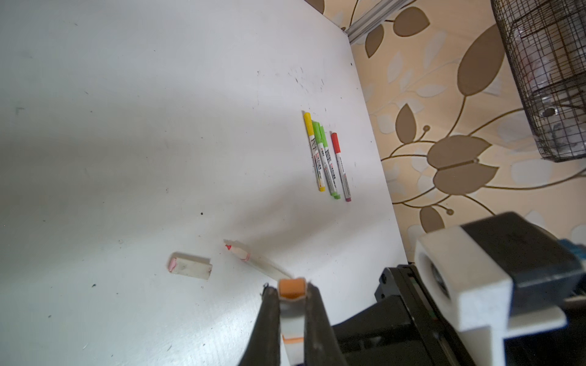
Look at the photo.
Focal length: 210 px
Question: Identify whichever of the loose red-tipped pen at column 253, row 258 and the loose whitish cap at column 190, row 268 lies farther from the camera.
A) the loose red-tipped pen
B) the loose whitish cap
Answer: A)

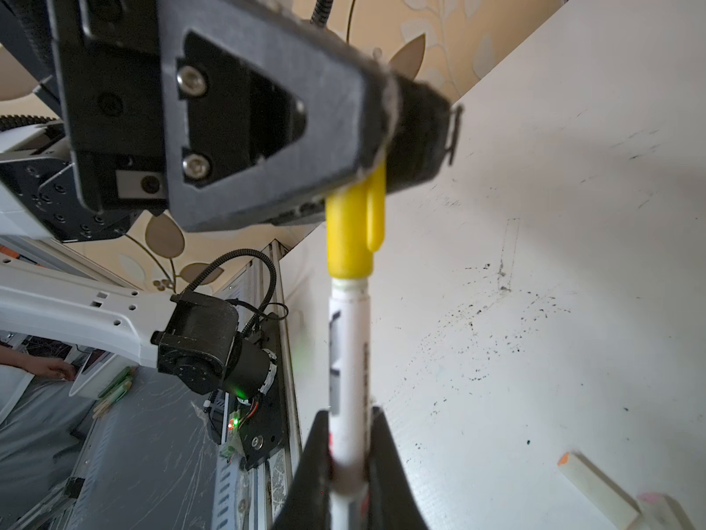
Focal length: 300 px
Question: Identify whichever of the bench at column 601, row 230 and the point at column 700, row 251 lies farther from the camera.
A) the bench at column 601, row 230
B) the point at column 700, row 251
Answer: A)

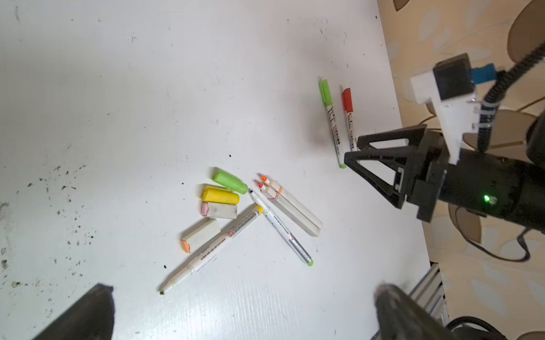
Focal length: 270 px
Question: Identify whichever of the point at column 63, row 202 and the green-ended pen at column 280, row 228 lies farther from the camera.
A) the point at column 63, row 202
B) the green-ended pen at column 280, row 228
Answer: B)

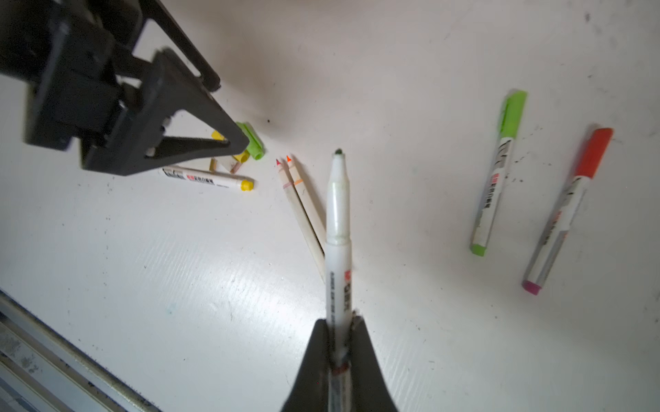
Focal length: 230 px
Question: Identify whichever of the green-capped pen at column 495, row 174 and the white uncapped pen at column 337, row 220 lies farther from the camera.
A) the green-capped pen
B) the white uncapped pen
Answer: A)

